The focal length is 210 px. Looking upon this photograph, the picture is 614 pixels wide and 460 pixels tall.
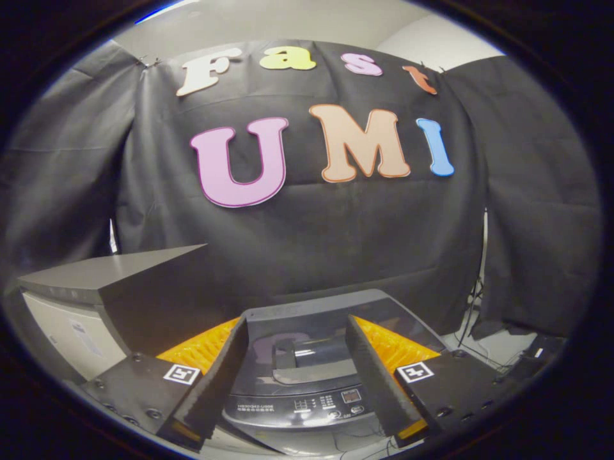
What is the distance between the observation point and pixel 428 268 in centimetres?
61.7

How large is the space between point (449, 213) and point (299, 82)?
2.439 ft

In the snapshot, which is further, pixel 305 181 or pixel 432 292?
pixel 432 292

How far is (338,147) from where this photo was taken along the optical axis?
555 millimetres

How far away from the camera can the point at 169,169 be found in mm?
499

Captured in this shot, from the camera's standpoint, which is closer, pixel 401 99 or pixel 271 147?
pixel 271 147

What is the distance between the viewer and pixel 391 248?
0.59 metres

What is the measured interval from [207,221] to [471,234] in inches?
36.99

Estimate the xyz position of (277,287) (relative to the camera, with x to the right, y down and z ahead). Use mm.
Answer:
(-79, 179, 549)

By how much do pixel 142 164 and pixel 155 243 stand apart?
30.0cm

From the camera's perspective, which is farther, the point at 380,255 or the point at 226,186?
the point at 380,255

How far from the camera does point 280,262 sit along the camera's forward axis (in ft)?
1.80

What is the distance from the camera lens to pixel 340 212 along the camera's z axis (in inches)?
22.25

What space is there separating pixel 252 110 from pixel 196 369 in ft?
2.22

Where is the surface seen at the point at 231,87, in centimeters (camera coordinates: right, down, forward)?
(-24.3, -54.9, 50.5)

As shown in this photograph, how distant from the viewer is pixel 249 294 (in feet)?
1.77

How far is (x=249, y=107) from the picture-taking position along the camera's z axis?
51.6cm
